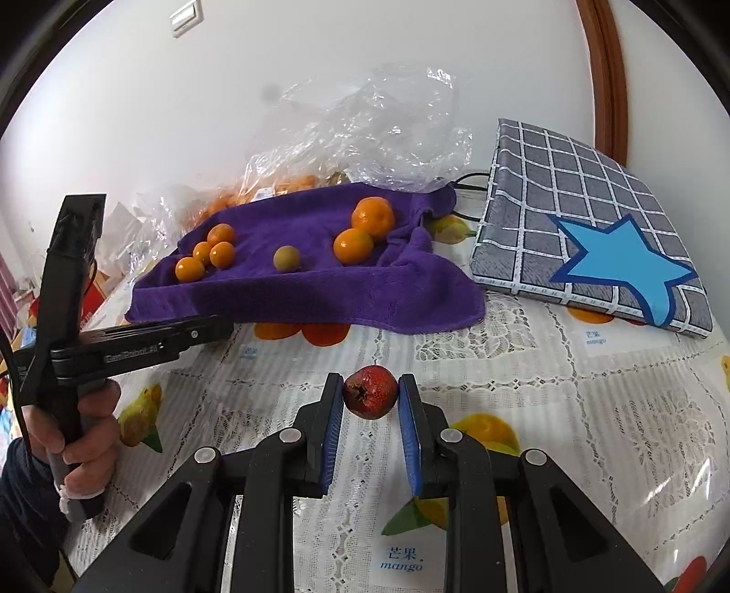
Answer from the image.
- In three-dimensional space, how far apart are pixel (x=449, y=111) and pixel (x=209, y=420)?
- Roughly 37.3 centimeters.
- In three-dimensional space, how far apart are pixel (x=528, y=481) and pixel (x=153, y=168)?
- Roughly 87.7 centimeters.
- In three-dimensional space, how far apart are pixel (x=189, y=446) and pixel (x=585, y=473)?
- Roughly 22.9 centimeters.
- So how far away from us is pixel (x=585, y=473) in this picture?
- Roughly 8.9 centimeters.
